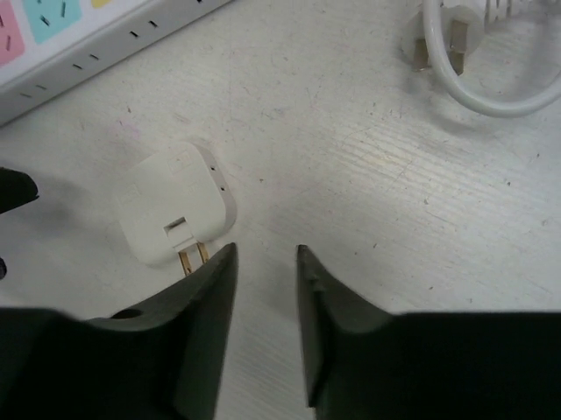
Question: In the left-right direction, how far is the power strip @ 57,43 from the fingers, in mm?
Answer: Around 118 millimeters to the left.

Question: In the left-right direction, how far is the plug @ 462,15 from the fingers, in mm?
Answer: Around 84 millimeters to the right.

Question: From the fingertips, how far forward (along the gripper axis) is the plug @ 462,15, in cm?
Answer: That'd be 7.7 centimeters.

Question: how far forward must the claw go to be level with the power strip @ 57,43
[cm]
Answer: 10.9 centimeters ahead.

